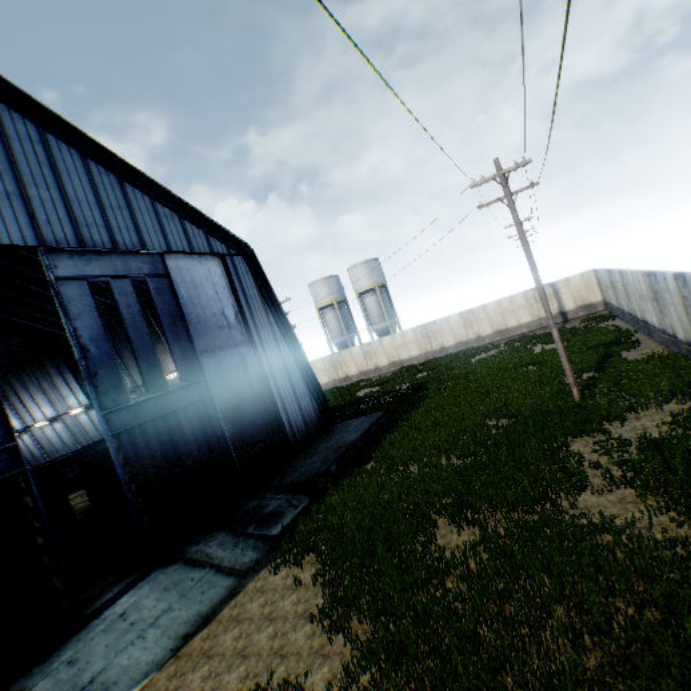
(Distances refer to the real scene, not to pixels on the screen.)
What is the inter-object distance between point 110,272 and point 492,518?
47.9ft

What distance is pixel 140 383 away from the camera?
96.9 ft

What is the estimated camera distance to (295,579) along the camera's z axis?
10979 millimetres

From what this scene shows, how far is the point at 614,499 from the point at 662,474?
118cm

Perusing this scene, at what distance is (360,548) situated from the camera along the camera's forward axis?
1121 centimetres

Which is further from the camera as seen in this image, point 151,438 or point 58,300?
point 151,438

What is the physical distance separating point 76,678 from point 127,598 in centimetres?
256

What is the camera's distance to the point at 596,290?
35.3 m

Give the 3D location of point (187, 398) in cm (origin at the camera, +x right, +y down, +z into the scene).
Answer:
(-601, 199, 1676)

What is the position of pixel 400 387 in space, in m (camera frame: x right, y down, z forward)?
(4.34, 3.22, 32.99)

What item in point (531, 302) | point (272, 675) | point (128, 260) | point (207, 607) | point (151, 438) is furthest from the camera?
point (531, 302)

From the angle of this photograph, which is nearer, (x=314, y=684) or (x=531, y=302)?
(x=314, y=684)

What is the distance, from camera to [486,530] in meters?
10.1

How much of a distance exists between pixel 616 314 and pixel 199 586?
30.7m

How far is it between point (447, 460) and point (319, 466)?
18.9 feet

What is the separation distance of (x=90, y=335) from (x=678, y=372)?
2011cm

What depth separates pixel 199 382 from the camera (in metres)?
17.5

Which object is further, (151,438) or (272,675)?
(151,438)

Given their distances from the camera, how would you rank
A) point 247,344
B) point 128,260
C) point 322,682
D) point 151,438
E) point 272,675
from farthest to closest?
1. point 247,344
2. point 128,260
3. point 151,438
4. point 272,675
5. point 322,682

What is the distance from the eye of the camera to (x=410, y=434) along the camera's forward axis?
19.2 meters

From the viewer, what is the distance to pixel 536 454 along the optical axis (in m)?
12.5

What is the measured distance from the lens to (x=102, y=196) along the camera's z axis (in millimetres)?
16177

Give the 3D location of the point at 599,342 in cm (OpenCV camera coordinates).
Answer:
(1422, -20, 2315)
